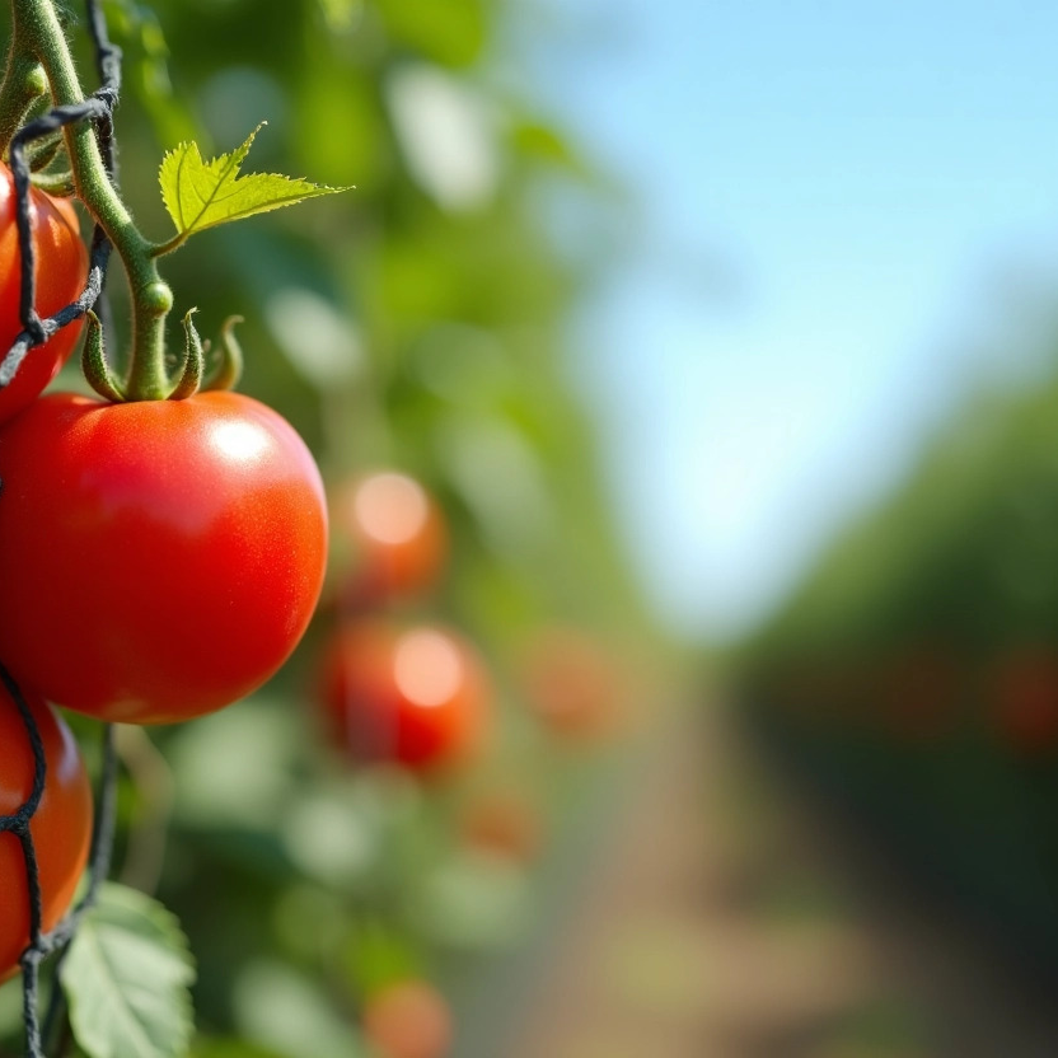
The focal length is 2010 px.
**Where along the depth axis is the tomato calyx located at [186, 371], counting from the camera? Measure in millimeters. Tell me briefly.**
From the viewpoint of this photo, the tomato calyx located at [186, 371] is 395 mm away.

